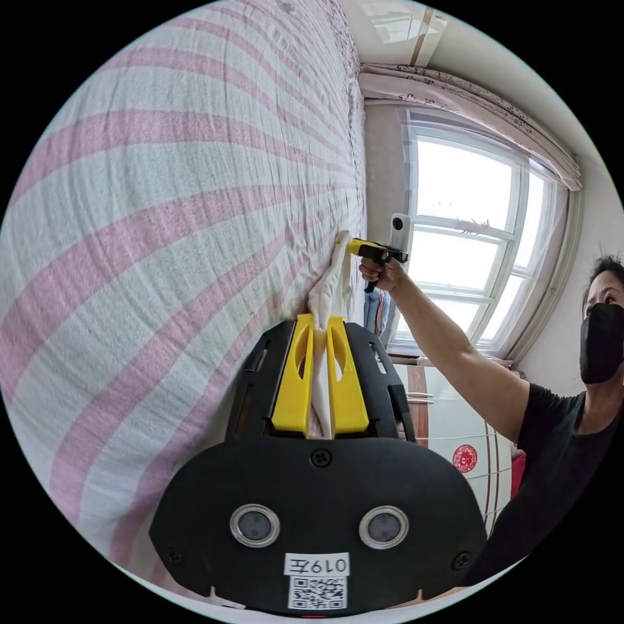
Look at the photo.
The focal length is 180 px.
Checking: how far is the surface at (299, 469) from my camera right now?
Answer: Somewhere near 42 mm.
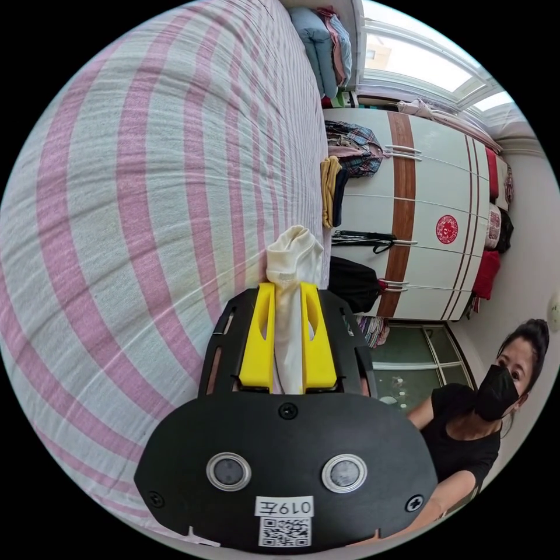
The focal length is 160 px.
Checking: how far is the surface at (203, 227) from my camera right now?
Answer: Somewhere near 76 mm.
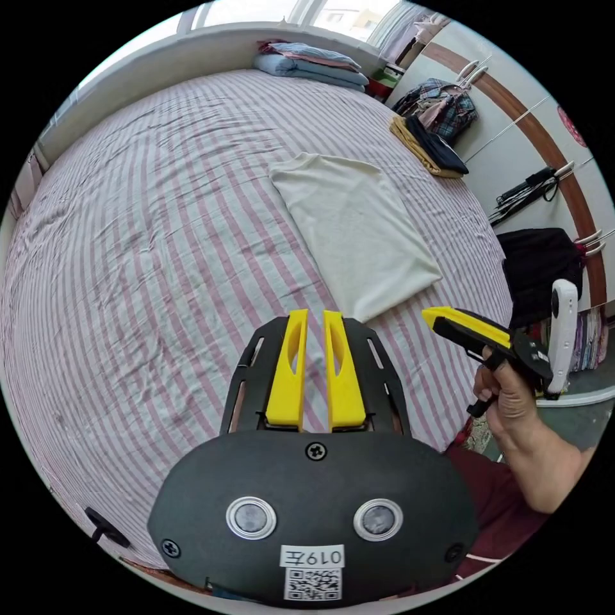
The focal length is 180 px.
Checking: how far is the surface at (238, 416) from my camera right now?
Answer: Somewhere near 61 mm.
